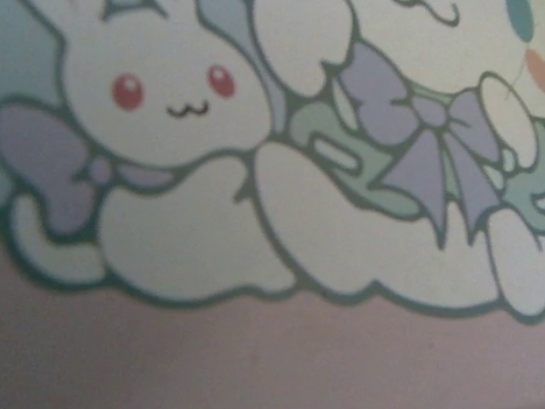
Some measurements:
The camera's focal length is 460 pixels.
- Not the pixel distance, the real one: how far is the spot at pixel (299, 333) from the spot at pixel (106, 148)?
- Roughly 17 mm.
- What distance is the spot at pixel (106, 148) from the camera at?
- Roughly 27 mm.
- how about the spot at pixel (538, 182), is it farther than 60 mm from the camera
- No.
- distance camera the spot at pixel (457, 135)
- Roughly 43 mm.
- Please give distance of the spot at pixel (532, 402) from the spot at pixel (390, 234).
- Roughly 23 mm.
